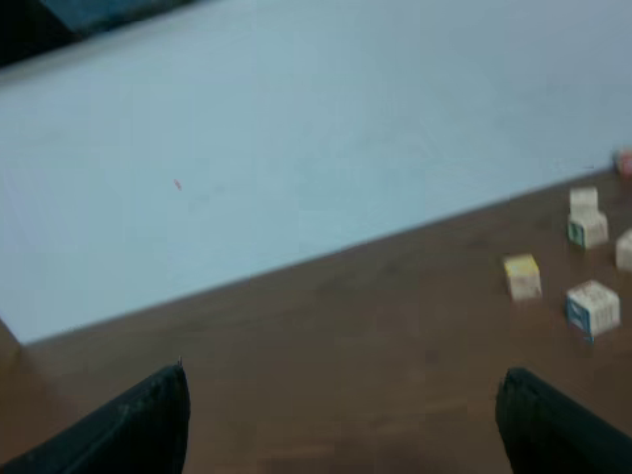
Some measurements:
Along the tool axis, the yellow-topped cube near <520, 265> sits beyond the tool tip by 31.5 centimetres.
Measured sideways from the fingers, the position of the yellow-topped cube near <520, 265> is 18.3 centimetres to the right.
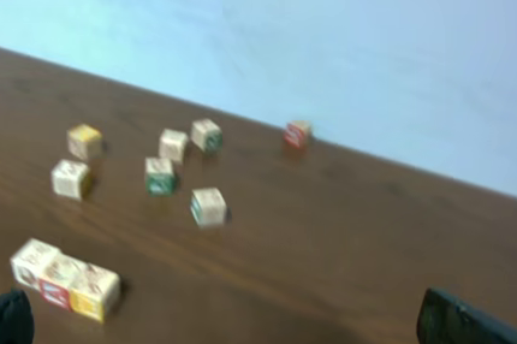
Along the tool axis, the yellow-topped cube near <84, 136> sits beyond the tool tip by 40.2 centimetres.
Measured sideways from the fingers, the position of the yellow-topped cube near <84, 136> is 17.3 centimetres to the left.
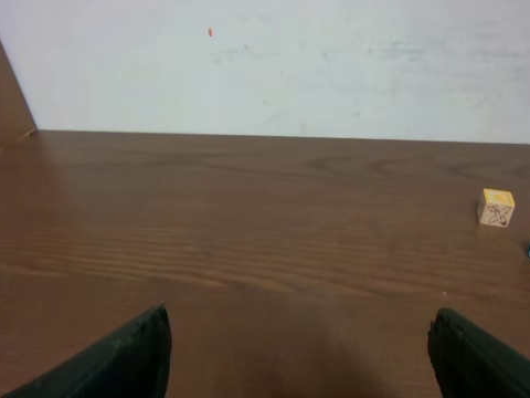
Along the tool axis, the yellow-topped cube sits beyond the tool tip by 27.4 centimetres.
Measured sideways from the fingers, the position of the yellow-topped cube is 21.2 centimetres to the right.
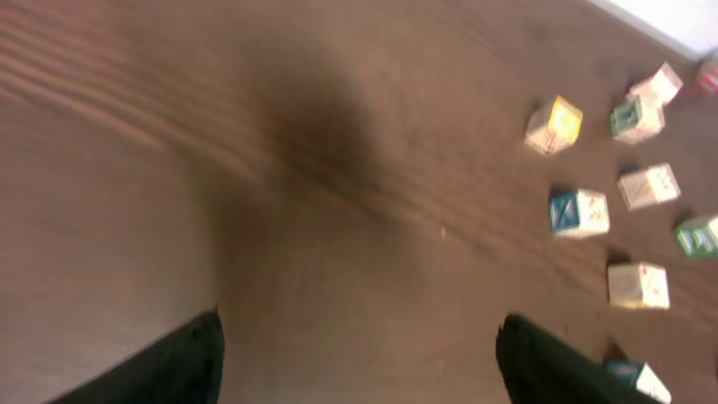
Along the tool axis, the yellow-topped cube sits beyond the tool tip by 22.8 centimetres.
Measured sideways from the fingers, the position of the yellow-topped cube is 16.0 centimetres to the right.
